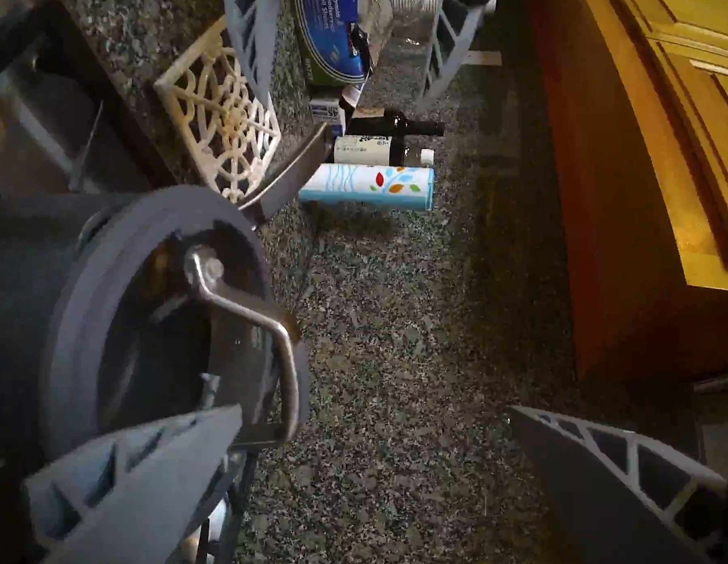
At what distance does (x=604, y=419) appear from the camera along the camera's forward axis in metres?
0.519

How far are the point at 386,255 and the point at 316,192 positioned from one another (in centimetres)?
16.6

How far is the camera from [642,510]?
0.057 meters

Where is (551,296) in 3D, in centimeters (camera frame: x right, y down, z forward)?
(30.9, 2.2, 63.3)

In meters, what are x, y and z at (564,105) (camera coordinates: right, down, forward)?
(0.400, -0.358, 0.758)

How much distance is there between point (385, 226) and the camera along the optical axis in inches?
29.43

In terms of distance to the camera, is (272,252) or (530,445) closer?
(530,445)

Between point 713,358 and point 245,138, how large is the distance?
0.612 metres

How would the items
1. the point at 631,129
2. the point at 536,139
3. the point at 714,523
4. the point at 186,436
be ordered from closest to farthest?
the point at 714,523 < the point at 186,436 < the point at 631,129 < the point at 536,139

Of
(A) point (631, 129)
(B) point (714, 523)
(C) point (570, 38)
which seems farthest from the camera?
(C) point (570, 38)

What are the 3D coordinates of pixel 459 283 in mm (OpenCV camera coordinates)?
(161, 0, 665)

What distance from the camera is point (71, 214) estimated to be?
124 mm

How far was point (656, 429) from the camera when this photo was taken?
1.638ft

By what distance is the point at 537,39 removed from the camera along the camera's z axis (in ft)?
3.334

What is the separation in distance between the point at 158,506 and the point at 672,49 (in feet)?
2.447

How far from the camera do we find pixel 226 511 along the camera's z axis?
1.374 feet

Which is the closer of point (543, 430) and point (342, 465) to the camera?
point (543, 430)

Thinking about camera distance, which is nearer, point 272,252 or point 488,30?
point 272,252

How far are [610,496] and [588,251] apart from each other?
0.592m

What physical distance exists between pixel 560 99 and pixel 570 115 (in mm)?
100

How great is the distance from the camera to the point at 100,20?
0.767 ft

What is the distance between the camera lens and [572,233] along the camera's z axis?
0.656 metres

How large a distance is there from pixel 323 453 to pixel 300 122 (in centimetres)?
49.8
